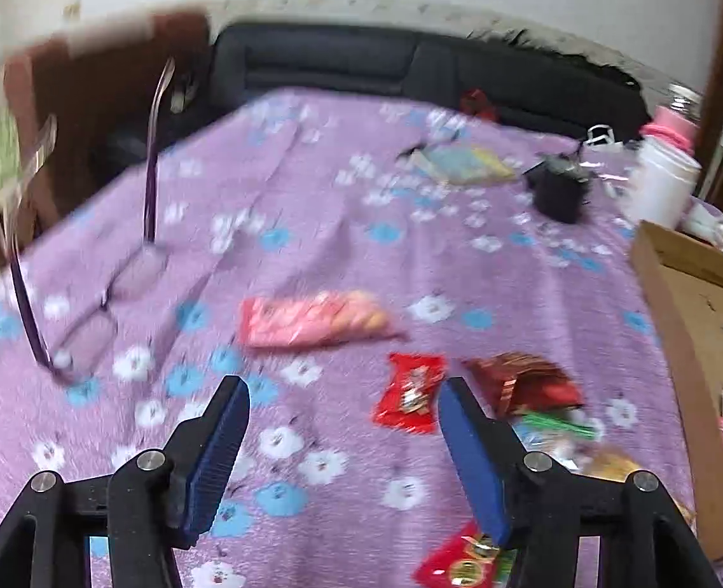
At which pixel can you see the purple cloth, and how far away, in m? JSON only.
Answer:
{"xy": [324, 198], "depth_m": 0.345}

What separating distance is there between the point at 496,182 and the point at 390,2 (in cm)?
137.0

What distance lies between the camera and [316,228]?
30.6cm

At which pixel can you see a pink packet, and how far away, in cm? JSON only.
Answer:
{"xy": [315, 319], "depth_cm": 21.9}

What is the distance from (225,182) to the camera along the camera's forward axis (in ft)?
1.144

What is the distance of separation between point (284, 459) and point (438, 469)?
0.073 m

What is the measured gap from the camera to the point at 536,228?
13.75 inches

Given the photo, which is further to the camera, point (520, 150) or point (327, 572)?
point (520, 150)

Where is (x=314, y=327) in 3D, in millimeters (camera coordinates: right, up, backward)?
(-26, -19, -217)

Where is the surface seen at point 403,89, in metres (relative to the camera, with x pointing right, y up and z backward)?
(0.158, 0.735, -1.270)

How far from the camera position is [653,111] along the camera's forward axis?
4.137 feet

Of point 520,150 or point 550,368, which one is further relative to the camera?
point 520,150

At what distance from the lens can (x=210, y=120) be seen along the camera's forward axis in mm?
1287

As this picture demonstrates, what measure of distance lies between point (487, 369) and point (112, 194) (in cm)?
35.6

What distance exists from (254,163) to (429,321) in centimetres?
26.4

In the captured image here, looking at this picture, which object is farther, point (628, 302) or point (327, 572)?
point (628, 302)

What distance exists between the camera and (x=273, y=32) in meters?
1.266

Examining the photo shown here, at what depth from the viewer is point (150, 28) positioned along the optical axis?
1.052 metres

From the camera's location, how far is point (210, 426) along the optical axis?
0.311 ft
